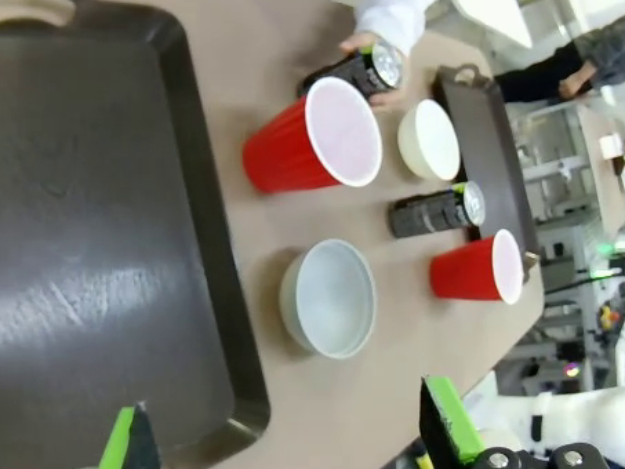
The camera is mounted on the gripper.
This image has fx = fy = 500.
Note to self: check how much farther the surface at x=406, y=117 is from the camera than the surface at x=349, y=283. (in cm) Number only. 14.0
From this vantage point, how far off is the surface at x=129, y=61 (cm)? Number only. 39.1
Depth comparison between the surface at x=291, y=312 and the surface at x=369, y=444: which is farther? surface at x=369, y=444
what depth is the surface at x=6, y=415 at
(in cm) Number only. 27.6
Camera distance of the surface at x=559, y=418 (cm)? Number only. 86.1
